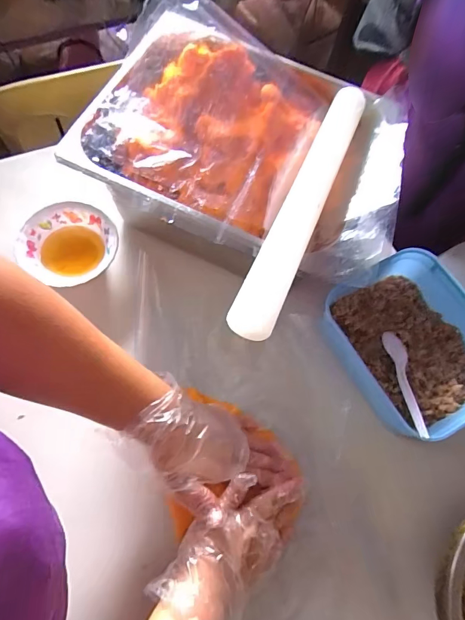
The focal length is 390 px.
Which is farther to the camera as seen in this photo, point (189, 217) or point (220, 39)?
point (220, 39)

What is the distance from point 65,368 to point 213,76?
34.1cm

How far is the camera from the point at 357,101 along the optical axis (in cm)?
46.2

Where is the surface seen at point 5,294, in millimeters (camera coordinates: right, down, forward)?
(-161, -11, 276)

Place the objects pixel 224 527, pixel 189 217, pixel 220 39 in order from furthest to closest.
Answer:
pixel 220 39 → pixel 189 217 → pixel 224 527

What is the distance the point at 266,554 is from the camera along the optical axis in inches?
14.65

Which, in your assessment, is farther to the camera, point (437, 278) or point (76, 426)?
point (437, 278)

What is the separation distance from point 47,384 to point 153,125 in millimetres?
301

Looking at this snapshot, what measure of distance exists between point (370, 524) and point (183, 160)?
43.6 centimetres

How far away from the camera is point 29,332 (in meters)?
0.289

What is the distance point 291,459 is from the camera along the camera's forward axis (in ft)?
1.427

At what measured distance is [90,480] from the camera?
41.0 cm

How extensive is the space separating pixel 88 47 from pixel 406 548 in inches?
60.76

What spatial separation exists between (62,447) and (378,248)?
14.96 inches

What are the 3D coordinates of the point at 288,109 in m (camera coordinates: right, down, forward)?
(0.066, -0.238, 0.460)

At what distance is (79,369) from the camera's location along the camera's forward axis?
0.315 m

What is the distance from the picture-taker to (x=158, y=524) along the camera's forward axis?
0.406 m

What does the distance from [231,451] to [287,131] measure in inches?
14.38

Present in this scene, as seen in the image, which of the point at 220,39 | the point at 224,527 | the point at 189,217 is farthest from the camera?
the point at 220,39

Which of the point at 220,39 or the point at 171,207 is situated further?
the point at 220,39

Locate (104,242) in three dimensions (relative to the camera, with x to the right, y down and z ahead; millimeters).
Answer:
(-169, -89, 515)

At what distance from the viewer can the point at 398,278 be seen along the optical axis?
51.4cm

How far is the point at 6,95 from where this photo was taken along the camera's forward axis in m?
0.627
